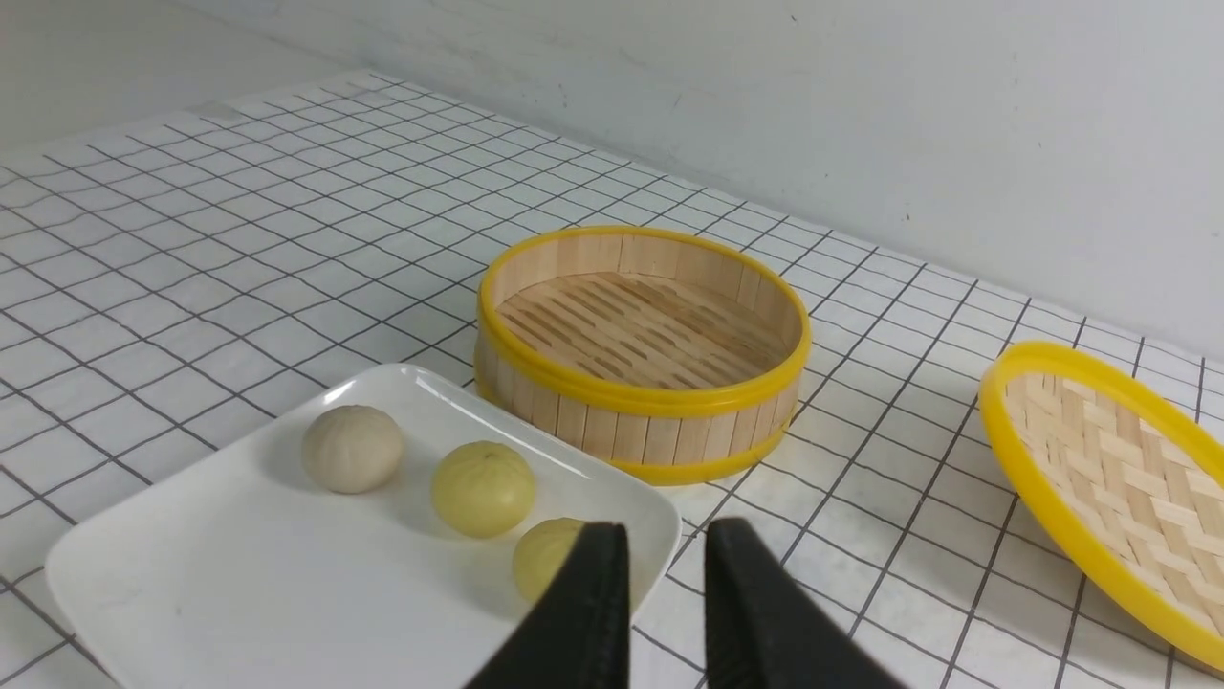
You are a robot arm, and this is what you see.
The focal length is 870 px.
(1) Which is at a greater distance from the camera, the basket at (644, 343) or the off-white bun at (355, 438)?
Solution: the basket
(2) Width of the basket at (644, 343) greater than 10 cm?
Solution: yes
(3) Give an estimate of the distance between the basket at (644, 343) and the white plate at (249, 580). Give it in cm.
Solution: 28.2 cm
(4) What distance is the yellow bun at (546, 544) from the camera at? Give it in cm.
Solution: 41.4 cm
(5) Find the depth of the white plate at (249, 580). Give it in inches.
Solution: 16.9 in
